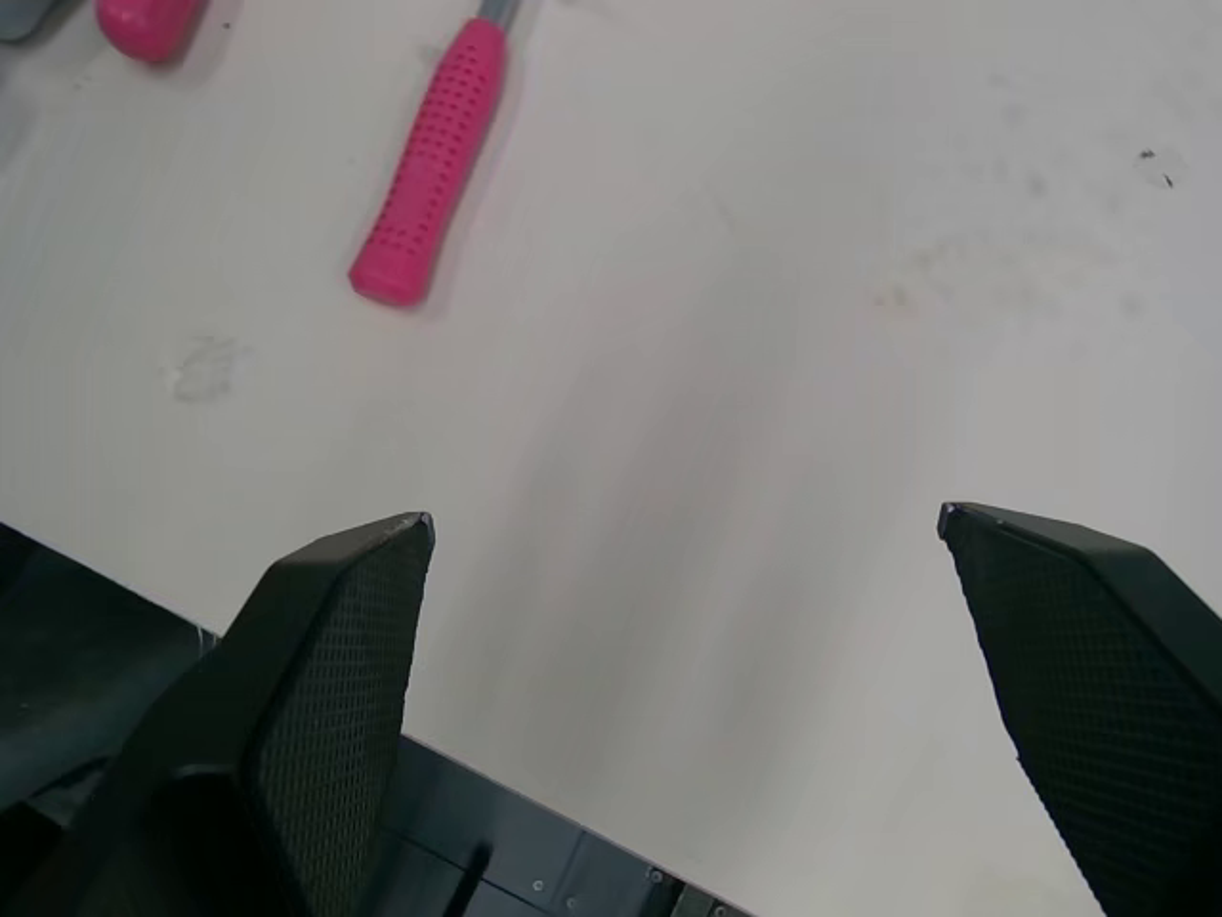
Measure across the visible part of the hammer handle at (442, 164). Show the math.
Physical span ≈ 2.2 cm
Edges: (404, 148), (468, 175)
Span in pixels = √((468 - 404)² + (175 - 148)²) = 69 px
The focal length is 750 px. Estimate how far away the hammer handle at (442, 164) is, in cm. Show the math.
Depth = focal length × physical span / span in pixels = 750 × 2.2 / 69 = 23.9 cm
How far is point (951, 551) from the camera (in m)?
0.100
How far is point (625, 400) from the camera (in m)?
0.240
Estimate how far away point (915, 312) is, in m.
0.249
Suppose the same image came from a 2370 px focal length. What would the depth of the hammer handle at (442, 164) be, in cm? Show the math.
Depth = focal length × physical span / span in pixels = 2370 × 2.2 / 69 = 75.6 cm
